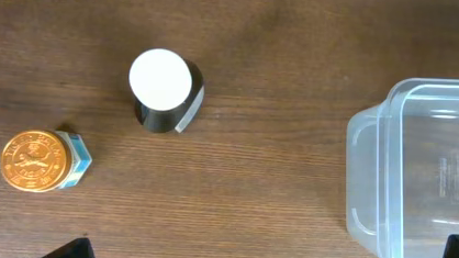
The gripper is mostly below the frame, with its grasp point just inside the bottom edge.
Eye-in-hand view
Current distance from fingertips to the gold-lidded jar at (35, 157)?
About 7.6 in.

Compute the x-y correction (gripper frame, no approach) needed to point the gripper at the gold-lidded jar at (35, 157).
Left: 5.8 in, down: 1.6 in.

